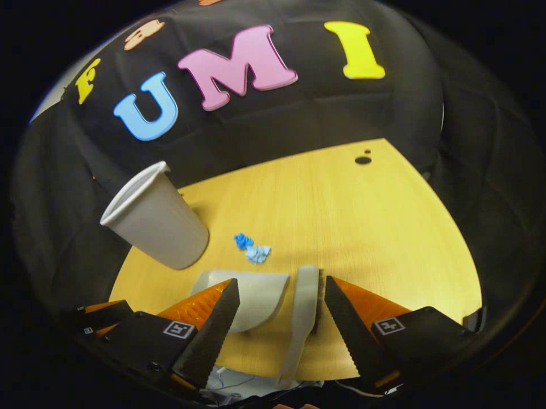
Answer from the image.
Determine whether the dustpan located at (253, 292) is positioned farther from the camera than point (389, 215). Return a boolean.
false
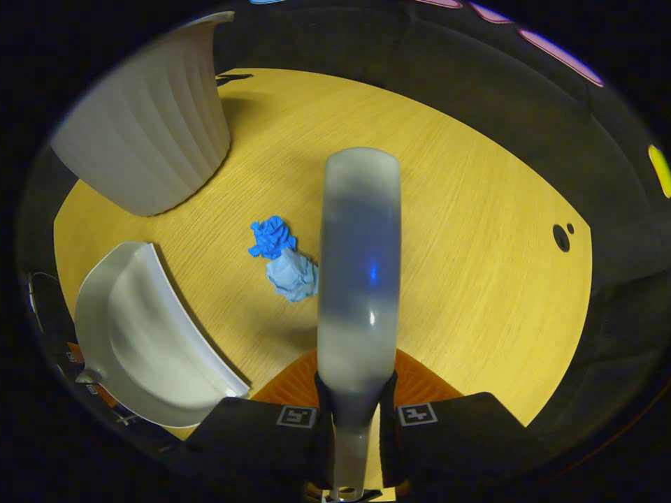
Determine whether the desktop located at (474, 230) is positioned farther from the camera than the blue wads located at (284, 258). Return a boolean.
true
